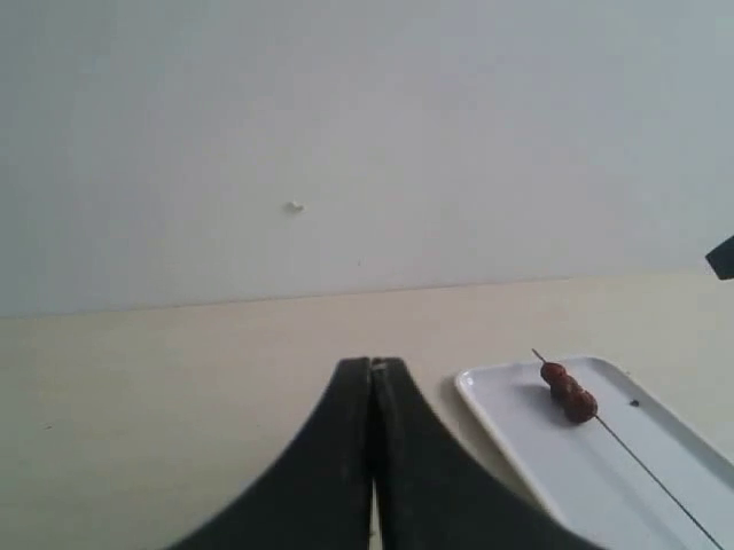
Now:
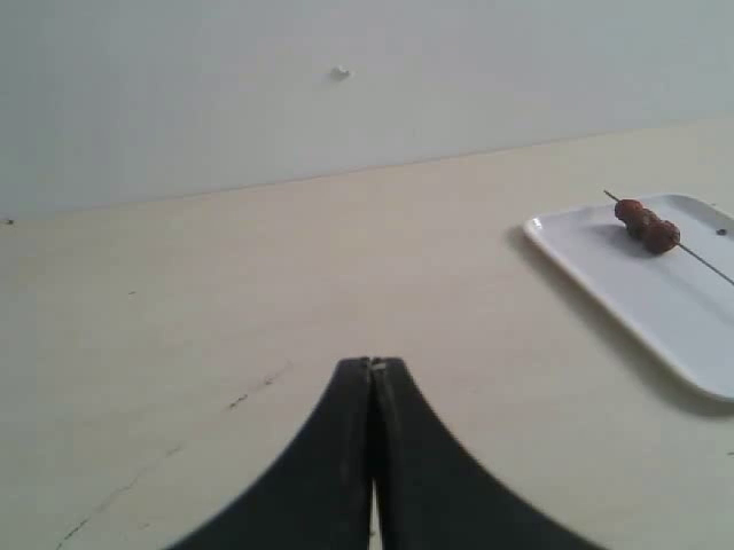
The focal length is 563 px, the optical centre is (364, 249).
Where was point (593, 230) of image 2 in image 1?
[519, 390]
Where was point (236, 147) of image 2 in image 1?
[185, 263]
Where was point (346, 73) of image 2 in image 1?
[300, 208]
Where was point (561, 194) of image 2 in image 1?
[492, 345]
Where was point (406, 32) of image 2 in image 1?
[362, 177]
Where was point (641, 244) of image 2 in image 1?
[562, 410]
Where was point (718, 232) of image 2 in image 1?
[631, 402]
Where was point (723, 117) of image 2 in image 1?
[641, 279]
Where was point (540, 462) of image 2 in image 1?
out of view
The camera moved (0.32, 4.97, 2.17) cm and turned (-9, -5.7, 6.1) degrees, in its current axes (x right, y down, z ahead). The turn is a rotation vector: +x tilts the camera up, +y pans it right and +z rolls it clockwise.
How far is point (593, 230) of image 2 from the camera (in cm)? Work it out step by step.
Same point in image 1: (519, 390)
Lens distortion: small
With the camera's turn undone = (519, 390) rotated by (9, 5.7, -6.1) degrees = (586, 282)
Parallax in y = 282 - 230 = 52 px
Pixels from centre = 282 - 249 = 33 px
Depth = (focal length * move down - pixels from centre * move ahead) / parallax = (563 * 4.97 - 33 * 2.17) / 52 = (2798.11 - 71.61) / 52 = 2726.5 / 52 = 52.4 cm
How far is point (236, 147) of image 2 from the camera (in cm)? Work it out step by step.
Same point in image 1: (185, 263)
Lens distortion: small
With the camera's turn undone = (185, 263) rotated by (9, 5.7, -6.1) degrees = (242, 191)
Parallax in y = 191 - 147 = 44 px
Pixels from centre = 191 - 249 = -58 px
Depth = (focal length * move down - pixels from centre * move ahead) / parallax = (563 * 4.97 - (-58) * 2.17) / 44 = (2798.11 - (-125.86)) / 44 = 2923.97 / 44 = 66.5 cm
